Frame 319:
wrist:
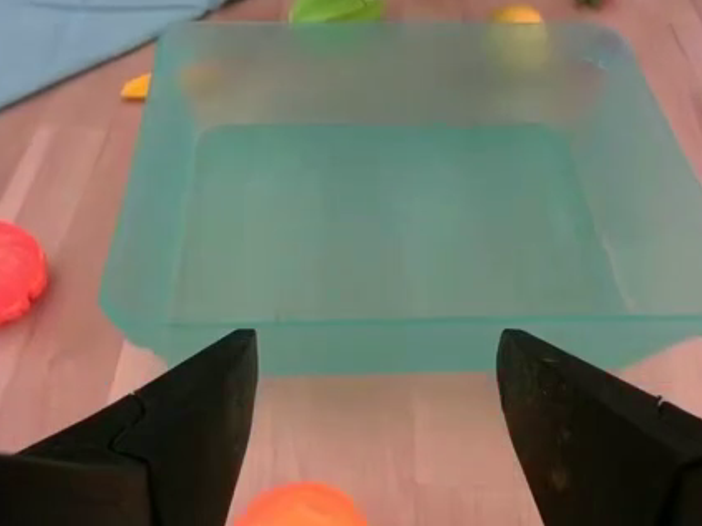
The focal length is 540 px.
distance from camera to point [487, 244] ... 30 centimetres
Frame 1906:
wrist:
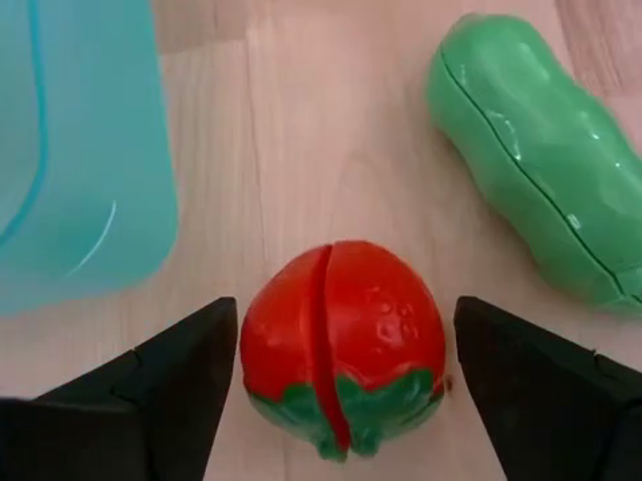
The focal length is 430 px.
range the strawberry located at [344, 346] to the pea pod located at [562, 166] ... 6 centimetres
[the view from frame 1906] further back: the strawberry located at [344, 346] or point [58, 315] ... point [58, 315]
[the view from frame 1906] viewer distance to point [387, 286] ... 9 centimetres
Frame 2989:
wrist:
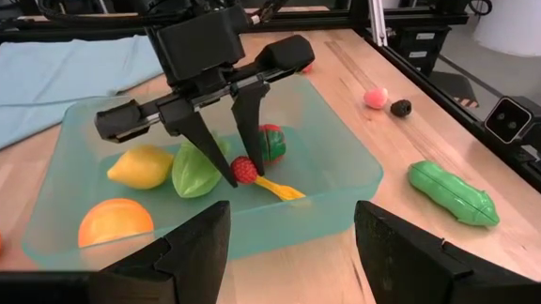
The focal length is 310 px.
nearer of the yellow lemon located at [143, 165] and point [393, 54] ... the yellow lemon located at [143, 165]
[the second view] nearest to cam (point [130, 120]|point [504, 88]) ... point [504, 88]
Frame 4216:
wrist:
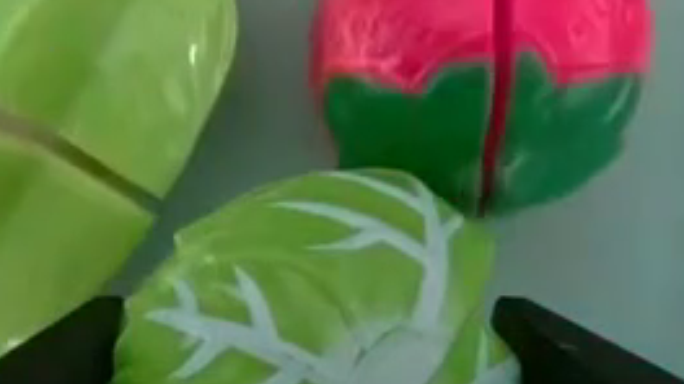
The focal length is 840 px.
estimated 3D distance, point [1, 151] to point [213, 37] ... 3 centimetres
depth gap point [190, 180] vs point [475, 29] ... 3 centimetres
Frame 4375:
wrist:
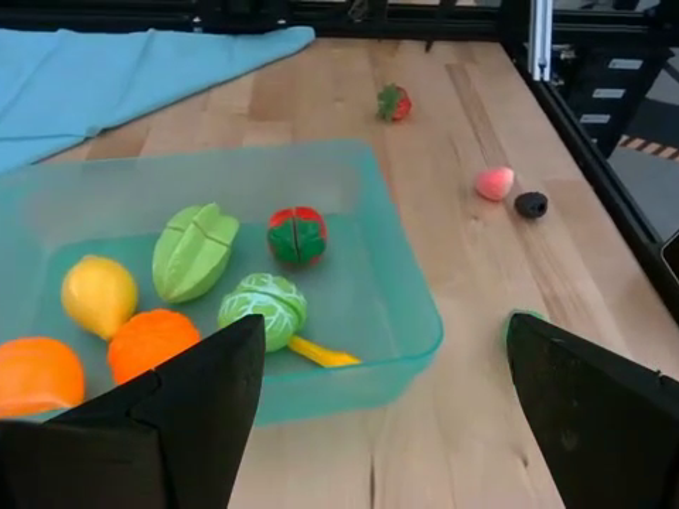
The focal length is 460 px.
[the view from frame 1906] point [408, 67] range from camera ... 13 centimetres
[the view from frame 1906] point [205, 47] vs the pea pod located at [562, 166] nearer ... the pea pod located at [562, 166]
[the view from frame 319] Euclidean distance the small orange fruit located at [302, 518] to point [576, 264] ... 20 centimetres
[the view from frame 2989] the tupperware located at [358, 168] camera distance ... 28 centimetres
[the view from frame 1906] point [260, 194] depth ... 13 centimetres
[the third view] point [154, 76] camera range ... 49 centimetres
